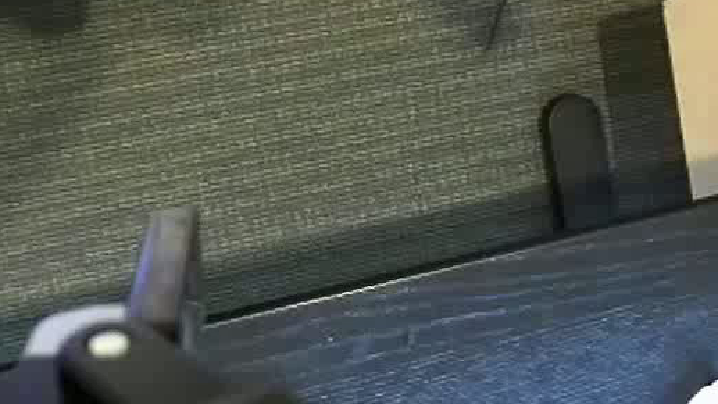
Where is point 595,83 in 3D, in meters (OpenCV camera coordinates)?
(0.331, -0.168, 1.459)

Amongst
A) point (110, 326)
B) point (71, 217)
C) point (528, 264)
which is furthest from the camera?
point (71, 217)

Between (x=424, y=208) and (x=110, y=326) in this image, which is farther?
(x=424, y=208)

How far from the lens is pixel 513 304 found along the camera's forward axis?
0.660 meters

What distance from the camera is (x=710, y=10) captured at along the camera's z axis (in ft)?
4.035

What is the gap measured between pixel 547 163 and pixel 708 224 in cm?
76.6

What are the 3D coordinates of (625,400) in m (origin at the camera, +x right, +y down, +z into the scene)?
(0.175, 0.131, 0.697)

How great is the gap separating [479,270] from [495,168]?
2.647 ft

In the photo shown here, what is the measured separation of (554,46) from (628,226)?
79.8 centimetres

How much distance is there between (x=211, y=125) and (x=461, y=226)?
384mm

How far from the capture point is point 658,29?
1.470m

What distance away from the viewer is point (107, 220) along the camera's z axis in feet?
4.281

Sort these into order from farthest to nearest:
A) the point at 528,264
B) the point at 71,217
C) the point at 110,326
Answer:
the point at 71,217 → the point at 528,264 → the point at 110,326

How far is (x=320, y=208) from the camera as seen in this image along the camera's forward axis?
1.381 m

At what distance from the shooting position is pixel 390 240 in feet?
4.655

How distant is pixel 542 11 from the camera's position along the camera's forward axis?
4.641 feet

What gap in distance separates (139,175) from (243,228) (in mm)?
156

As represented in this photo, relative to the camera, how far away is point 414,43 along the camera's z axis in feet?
4.503

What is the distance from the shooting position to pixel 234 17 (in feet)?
4.257

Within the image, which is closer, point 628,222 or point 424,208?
point 628,222

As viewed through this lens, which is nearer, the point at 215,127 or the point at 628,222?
the point at 628,222

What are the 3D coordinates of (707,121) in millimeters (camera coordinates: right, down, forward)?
(417, -99, 1255)

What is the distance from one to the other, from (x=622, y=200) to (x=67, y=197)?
787 millimetres
